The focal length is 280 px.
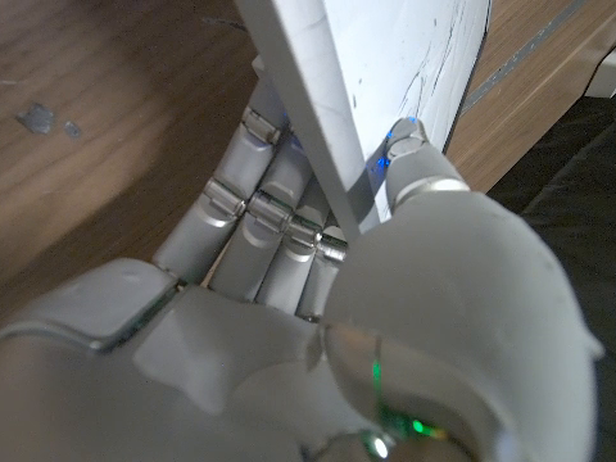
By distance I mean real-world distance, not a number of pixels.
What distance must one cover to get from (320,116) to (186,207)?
0.161 metres

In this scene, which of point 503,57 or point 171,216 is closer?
point 171,216

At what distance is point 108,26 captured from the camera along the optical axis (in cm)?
13.3

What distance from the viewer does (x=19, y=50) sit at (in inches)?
4.62

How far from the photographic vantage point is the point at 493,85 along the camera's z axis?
428 millimetres

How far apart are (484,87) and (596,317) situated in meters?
0.355

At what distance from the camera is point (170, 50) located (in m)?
0.153

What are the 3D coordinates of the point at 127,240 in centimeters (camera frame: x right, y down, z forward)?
(-12.3, 0.6, 18.7)

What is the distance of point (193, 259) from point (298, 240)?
3.9 centimetres

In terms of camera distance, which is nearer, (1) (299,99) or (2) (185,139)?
(1) (299,99)

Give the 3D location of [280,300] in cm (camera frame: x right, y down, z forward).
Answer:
(-1.1, 2.5, 10.8)

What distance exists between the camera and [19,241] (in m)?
0.148

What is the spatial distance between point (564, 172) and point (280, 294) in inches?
29.53

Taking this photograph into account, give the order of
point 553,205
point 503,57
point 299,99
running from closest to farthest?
point 299,99 < point 503,57 < point 553,205

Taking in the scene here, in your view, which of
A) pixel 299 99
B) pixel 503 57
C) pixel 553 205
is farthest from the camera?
pixel 553 205

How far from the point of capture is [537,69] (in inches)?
19.79

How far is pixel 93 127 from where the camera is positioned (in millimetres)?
146

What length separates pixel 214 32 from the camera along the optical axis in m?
0.164

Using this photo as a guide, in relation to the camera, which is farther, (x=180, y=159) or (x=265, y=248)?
(x=180, y=159)

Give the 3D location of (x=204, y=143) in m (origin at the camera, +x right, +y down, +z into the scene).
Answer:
(-0.070, -0.055, 0.190)

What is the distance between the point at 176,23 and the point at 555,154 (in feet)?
2.591

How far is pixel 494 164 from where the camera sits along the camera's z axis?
1.999 feet

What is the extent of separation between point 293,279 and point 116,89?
0.434 ft
